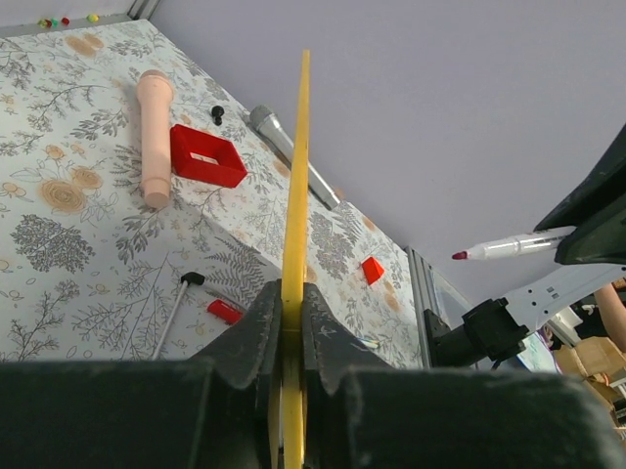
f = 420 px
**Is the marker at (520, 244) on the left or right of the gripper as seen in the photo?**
Confirmed: right.

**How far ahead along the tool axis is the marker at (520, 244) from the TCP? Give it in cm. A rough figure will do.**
4 centimetres from the fingertips.

